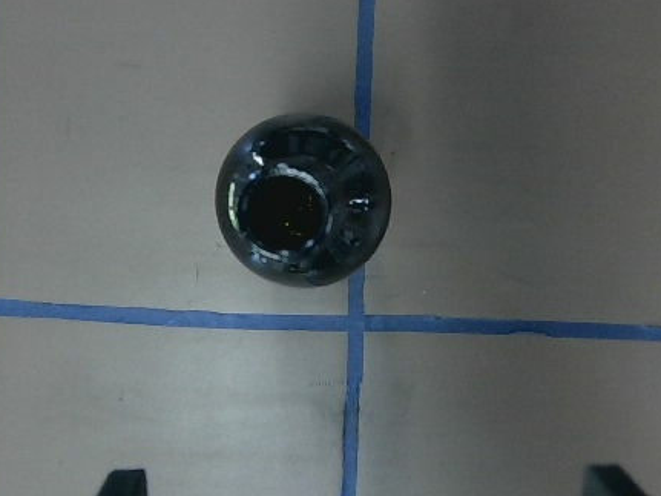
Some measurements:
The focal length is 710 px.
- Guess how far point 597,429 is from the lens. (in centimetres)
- 45.5 cm.
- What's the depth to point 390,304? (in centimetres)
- 44.5 cm.
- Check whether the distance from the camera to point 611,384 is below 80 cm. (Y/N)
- Y.
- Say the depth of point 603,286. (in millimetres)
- 446 mm.
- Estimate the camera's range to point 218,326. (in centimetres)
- 44.5 cm.
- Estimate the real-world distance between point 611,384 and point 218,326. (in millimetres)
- 248 mm.
